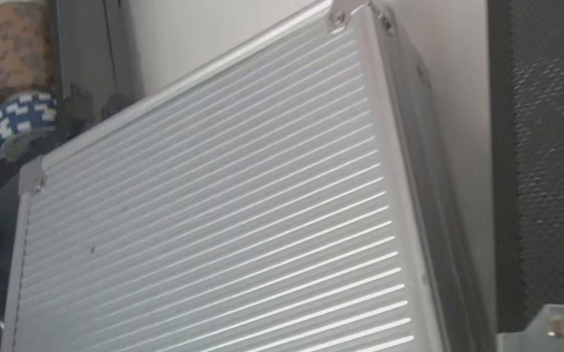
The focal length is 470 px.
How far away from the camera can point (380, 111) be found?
16.2cm

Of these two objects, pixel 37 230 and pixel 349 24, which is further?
pixel 37 230

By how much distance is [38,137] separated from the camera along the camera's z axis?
30.2 cm

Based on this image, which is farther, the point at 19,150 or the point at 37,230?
the point at 19,150

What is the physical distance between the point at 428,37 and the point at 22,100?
23.3cm

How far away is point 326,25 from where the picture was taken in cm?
18.6

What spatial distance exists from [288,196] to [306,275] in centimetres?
2.9

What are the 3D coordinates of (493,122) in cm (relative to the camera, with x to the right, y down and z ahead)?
(6.6, -1.6, 13.6)

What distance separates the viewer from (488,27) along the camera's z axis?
0.146 meters

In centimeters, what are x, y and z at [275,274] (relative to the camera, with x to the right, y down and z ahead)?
(0.0, 3.2, 16.7)

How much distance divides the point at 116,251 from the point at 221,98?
7.5cm

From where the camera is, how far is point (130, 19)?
1.221ft

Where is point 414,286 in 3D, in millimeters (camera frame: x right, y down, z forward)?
(41, 32, 138)

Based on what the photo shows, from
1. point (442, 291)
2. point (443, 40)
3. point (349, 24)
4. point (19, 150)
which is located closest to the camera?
point (442, 291)

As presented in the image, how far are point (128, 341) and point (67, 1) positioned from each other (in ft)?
0.787

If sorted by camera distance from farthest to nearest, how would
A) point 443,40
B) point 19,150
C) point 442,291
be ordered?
point 19,150
point 443,40
point 442,291

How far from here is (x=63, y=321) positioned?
222 mm

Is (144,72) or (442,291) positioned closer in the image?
(442,291)

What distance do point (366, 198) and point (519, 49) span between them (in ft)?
0.220

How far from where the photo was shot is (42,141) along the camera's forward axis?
11.79 inches

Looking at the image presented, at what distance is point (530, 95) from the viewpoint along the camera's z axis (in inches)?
5.21

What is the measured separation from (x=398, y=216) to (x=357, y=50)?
6.3cm

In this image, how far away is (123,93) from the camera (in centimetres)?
33.8
